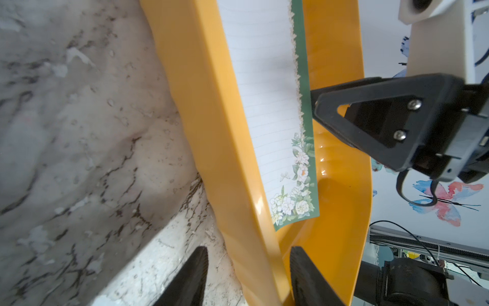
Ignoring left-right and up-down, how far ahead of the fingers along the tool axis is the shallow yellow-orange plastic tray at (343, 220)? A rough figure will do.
11 cm.
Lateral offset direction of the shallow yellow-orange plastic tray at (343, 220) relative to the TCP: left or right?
Right.
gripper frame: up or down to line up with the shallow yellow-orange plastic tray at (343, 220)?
Down.
